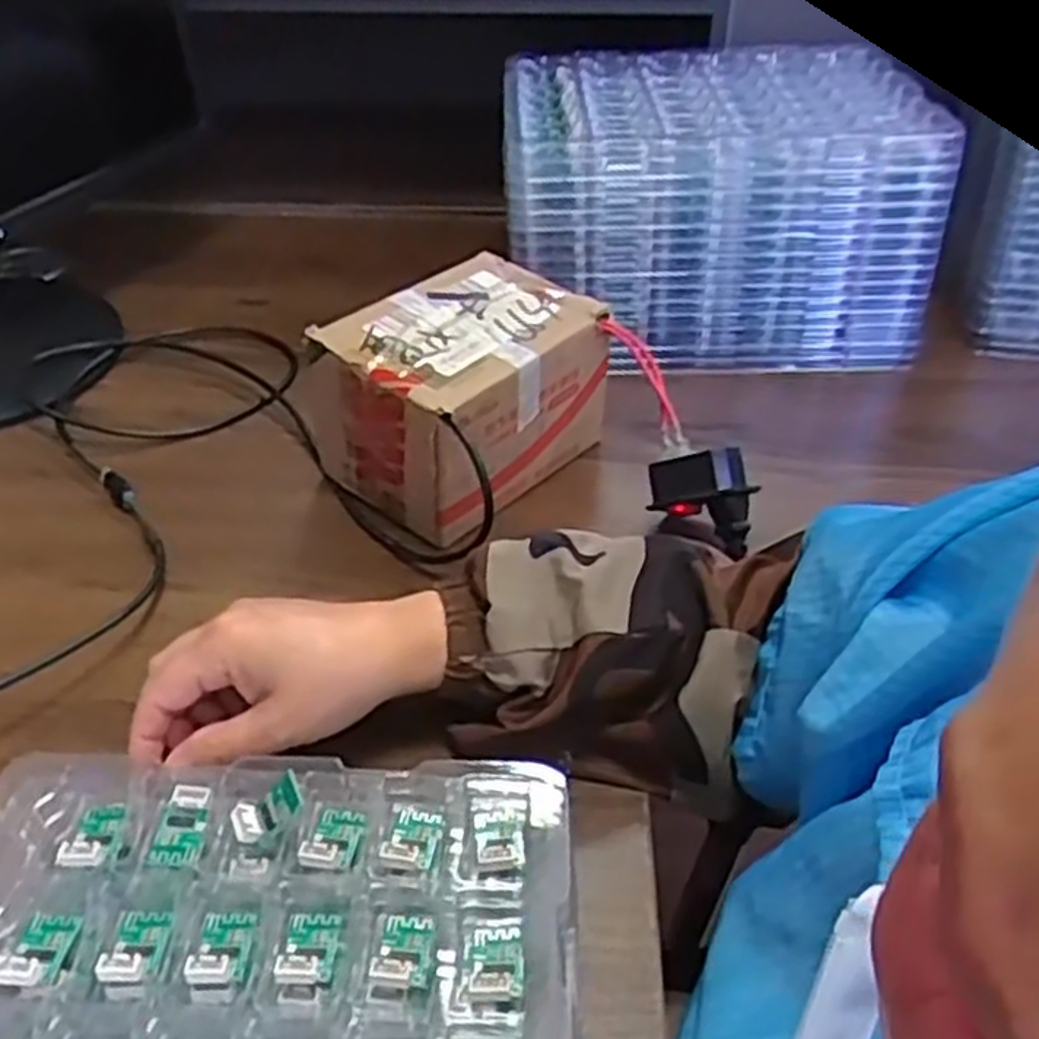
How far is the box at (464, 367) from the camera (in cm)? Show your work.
Opposite edges: (303, 398), (606, 398)
Actual size ≈ 17.8 cm
Size in the image = 606 - 303 = 303 px
Focal length ≈ 980 px
Depth = focal length * actual size / size in the image = 980 * 17.8 / 303 = 57.6 cm
